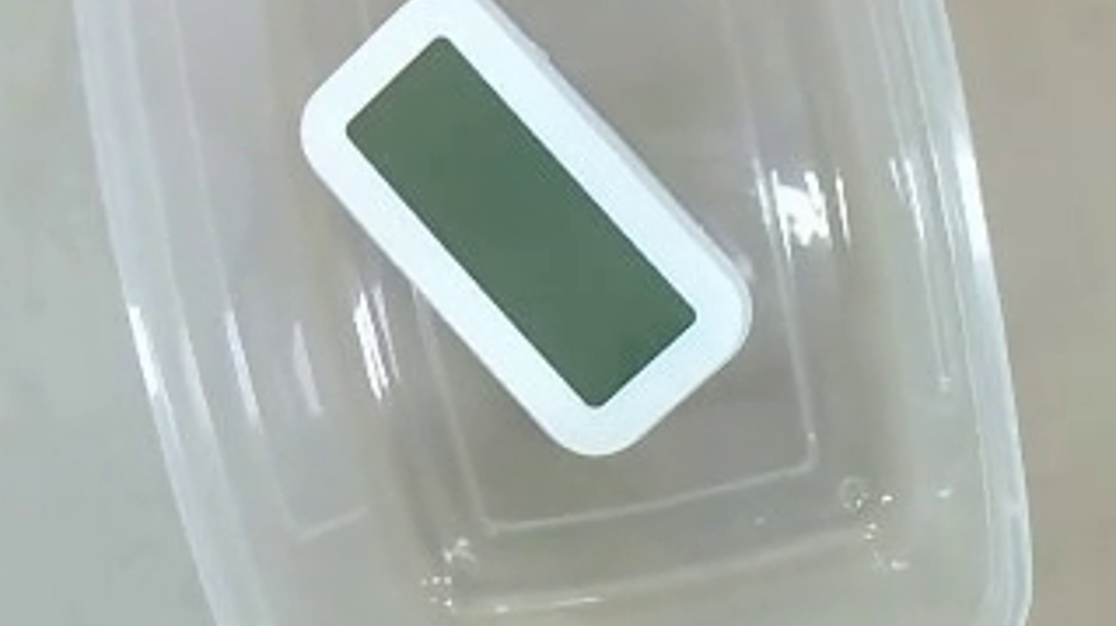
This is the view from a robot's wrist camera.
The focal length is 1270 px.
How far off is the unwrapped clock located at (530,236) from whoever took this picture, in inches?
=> 13.8 in
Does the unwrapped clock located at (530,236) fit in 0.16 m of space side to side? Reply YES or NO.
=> YES
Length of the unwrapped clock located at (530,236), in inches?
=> 5.5 in
